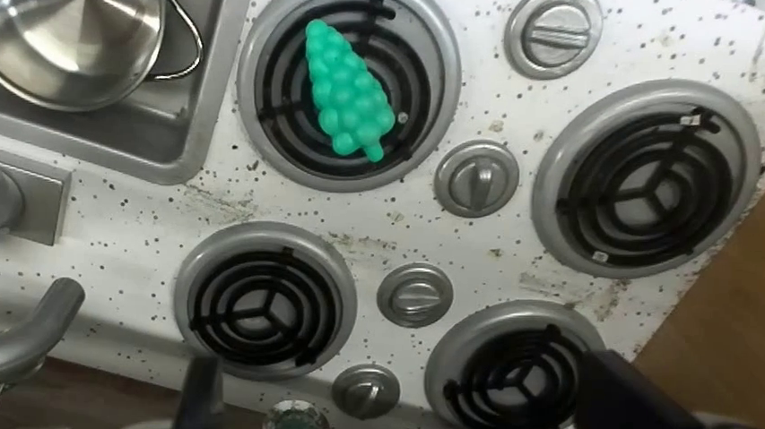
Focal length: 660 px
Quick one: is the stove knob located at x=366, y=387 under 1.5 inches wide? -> Nope.
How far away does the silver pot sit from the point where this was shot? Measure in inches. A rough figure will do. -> Looking through the camera, the silver pot is about 17 inches away.
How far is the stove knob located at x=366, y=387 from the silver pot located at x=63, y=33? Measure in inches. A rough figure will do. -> The direct distance between the stove knob located at x=366, y=387 and the silver pot located at x=63, y=33 works out to 13 inches.
